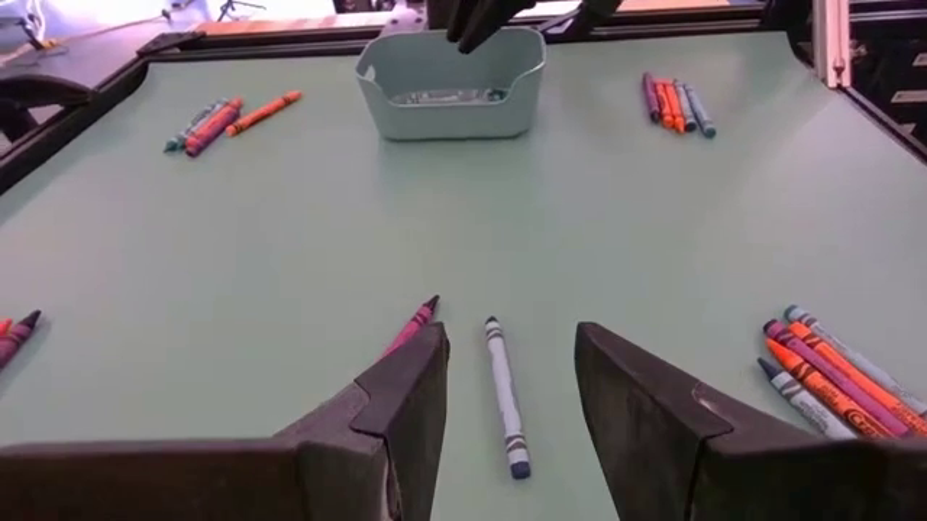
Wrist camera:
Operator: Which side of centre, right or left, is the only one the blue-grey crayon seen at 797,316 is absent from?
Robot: left
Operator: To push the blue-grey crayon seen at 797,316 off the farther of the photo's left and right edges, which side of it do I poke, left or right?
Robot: right
